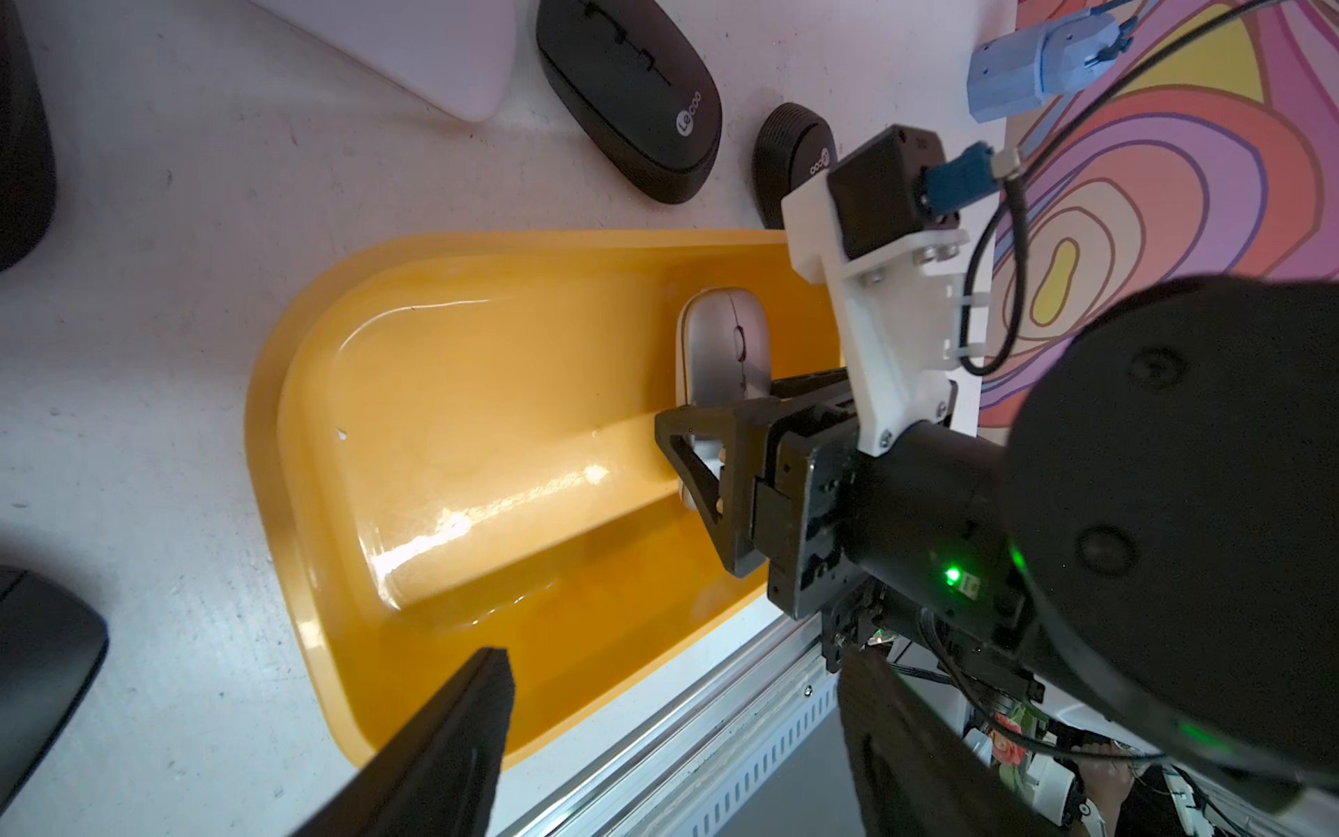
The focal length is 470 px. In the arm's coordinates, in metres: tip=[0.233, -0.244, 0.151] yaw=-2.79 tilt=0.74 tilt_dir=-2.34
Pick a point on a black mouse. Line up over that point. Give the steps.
Black mouse: at (625, 71)
Spot straight below the gripper: (466, 493)
Offset right in the picture ≈ 0.064 m
Offset up in the picture ≈ 0.161 m
Picture right, in the arm's axes = (cos(yaw), sin(yaw)) = (cos(-2.79), sin(-2.79)) = (-0.939, -0.344)
Picture up, in the arm's axes = (-sin(yaw), cos(yaw)) = (0.344, -0.939)
Move = offset right × picture right + offset up × picture up = 0.064 × (-0.939, -0.344) + 0.161 × (0.344, -0.939) = (-0.005, -0.173) m
Target = tip + move = (0.233, -0.244) + (-0.005, -0.173) = (0.228, -0.417) m
Length of the move = √((-0.005)² + (-0.173)²) = 0.173 m
Already lined up (within 0.02 m)? 0.173 ≥ 0.02, so no
